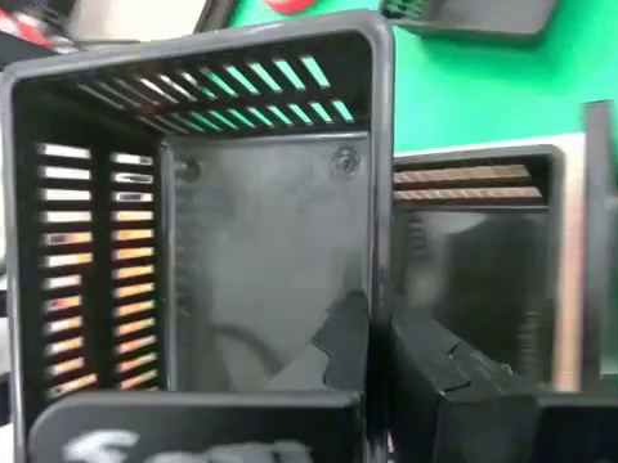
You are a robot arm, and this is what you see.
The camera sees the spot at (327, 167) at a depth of 14.6 centimetres.
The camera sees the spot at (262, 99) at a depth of 12.8 centimetres.
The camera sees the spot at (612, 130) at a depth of 15.9 centimetres.
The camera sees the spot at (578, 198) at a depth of 18.3 centimetres.
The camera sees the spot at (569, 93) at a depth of 32.7 centimetres.
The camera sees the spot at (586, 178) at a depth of 15.9 centimetres.
